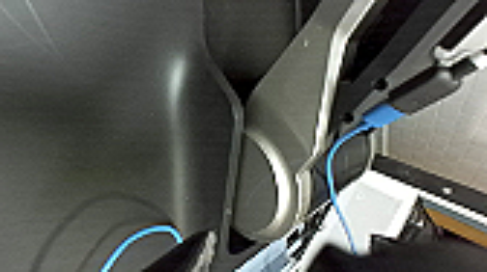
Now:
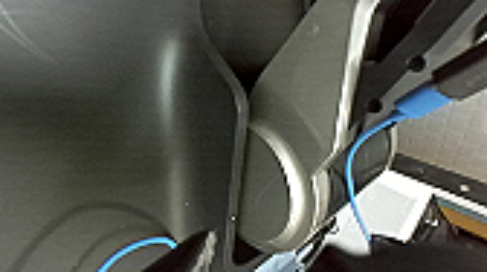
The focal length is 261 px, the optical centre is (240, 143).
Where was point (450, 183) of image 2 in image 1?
[434, 186]
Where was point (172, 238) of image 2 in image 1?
[174, 227]
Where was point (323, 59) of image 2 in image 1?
[306, 77]
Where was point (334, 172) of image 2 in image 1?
[317, 172]
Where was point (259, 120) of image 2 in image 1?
[253, 125]
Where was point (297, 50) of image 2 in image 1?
[285, 68]
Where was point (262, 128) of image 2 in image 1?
[255, 133]
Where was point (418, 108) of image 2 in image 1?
[380, 120]
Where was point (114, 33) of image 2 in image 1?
[132, 52]
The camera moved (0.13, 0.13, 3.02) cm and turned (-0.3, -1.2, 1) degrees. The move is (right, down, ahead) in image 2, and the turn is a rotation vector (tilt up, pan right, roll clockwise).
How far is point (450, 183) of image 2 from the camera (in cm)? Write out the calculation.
Same point in image 1: (434, 186)
Lens distortion: small
Corrected for the turn = (434, 186) rotated by (0.3, 1.2, -1) degrees = (443, 182)
Parallax in x = 443 - 450 = -7 px, too small to triangulate
Estimated depth ≈ 78.5 cm
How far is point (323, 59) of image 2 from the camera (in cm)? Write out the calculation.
Same point in image 1: (306, 77)
Lens distortion: small
Corrected for the turn = (306, 77) rotated by (0.3, 1.2, -1) degrees = (311, 74)
Parallax in y = 74 - 59 = 15 px
Pixels from centre = 74 - 143 = -69 px
Depth = (focal length * move down - pixels from centre * move ahead) / parallax = (261 * 0.13 - (-69) * 3.02) / 15 = (33.93 - (-208.38)) / 15 = 242.31 / 15 = 16.2 cm
